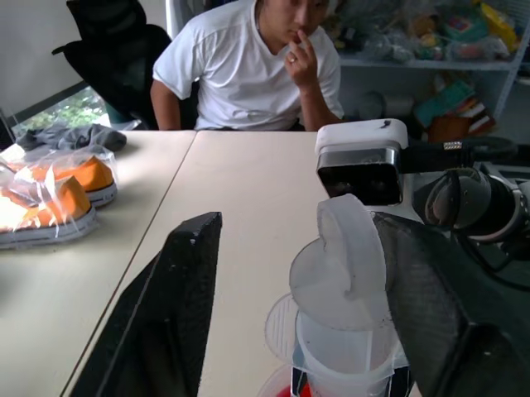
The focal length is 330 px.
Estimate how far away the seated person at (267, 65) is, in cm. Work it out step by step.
Real span ≈ 56.6 cm
Endpoints: (154, 65), (339, 65)
Apparent span = 339 − 154 = 185 px
Depth = focal length × real span ÷ apparent span = 330 × 56.6 ÷ 185 = 101.0 cm
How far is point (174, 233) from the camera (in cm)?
8.1
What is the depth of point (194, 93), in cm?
107.6
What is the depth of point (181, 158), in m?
0.627
